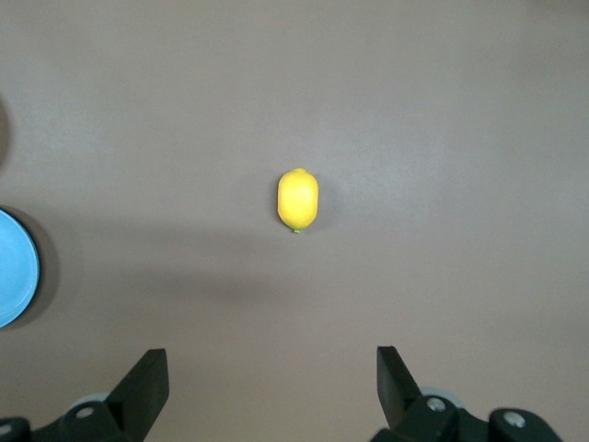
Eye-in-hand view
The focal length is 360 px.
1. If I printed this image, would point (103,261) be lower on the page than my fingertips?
no
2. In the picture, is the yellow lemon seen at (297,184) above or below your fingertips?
above
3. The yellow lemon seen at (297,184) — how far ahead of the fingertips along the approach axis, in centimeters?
33 centimeters
